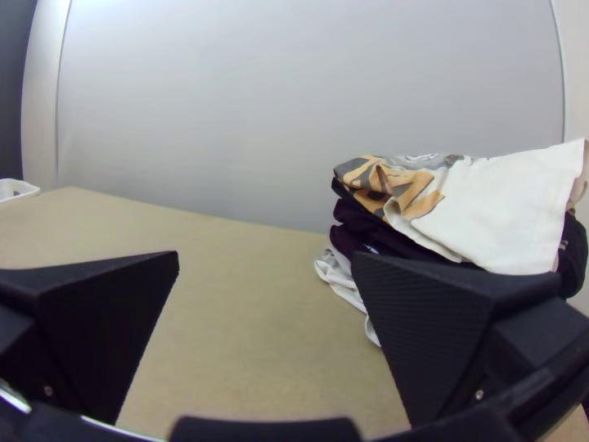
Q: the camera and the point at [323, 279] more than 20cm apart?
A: yes
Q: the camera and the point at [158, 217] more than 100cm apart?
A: no
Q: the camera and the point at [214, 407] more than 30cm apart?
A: no
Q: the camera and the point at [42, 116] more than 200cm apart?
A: no
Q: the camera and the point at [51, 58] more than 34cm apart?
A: yes
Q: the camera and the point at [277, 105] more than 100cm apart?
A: no
